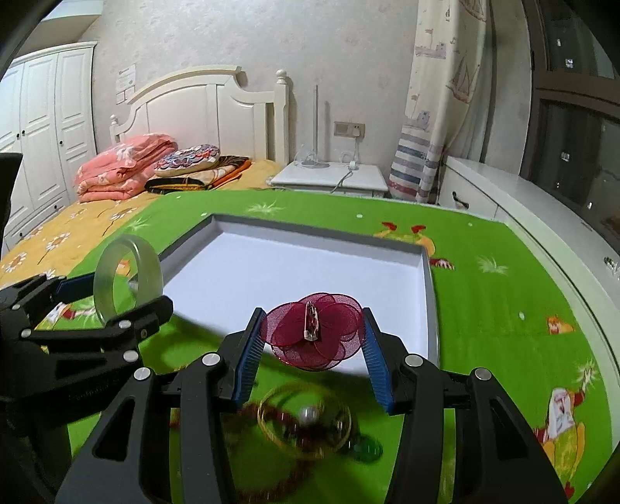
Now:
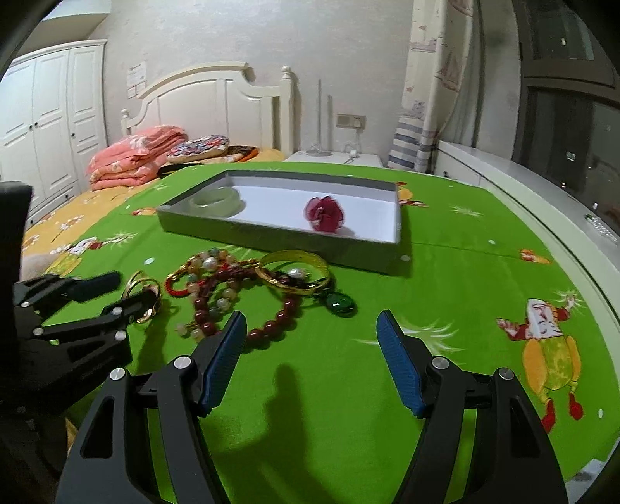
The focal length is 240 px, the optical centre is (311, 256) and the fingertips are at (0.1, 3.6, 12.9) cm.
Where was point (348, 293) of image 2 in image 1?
[372, 435]
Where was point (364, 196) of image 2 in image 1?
[379, 258]
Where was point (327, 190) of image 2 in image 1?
[333, 249]
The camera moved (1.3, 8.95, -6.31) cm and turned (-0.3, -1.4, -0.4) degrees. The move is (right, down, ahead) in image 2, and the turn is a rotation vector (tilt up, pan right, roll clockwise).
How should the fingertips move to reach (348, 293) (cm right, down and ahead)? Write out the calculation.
Same point in image 1: (372, 435)
Lens distortion: too large to triangulate
Depth ≈ 19.3 cm
Right of the camera = (x − centre x) × depth / focal length = (348 − 311) × 19.3 / 240 = 3.0 cm
Down from the camera = (y − centre y) × depth / focal length = (293 − 256) × 19.3 / 240 = 3.0 cm
Offset = (right, down, depth) − fingertips = (3.0, 3.0, 19.3) − (0.1, 3.6, 12.9) = (2.9, -0.6, 6.4) cm
If I closed now, would that point be between the fingertips? no
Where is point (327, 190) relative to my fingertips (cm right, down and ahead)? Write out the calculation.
Same point in image 1: (333, 249)
Lens distortion: small
With the camera's turn undone = (333, 249) rotated by (0.3, 1.4, 0.4) degrees = (339, 248)
Parallax in y = 248 − 190 = 58 px
Pixels from centre = 248 − 256 = -8 px
Depth = (focal length × move down − pixels from centre × move ahead) / parallax = (240 × 8.95 − (-8) × (-6.31)) / 58 = (2148 − 50.48) / 58 = 2097.52 / 58 = 36.2 cm
Right of the camera ≈ 2.4 cm
Down from the camera ≈ -10.2 cm
Offset = (right, down, depth) − fingertips = (2.4, -10.2, 36.2) − (0.1, 3.6, 12.9) = (2.3, -13.8, 23.3) cm
If I closed now, would that point be between the fingertips? no
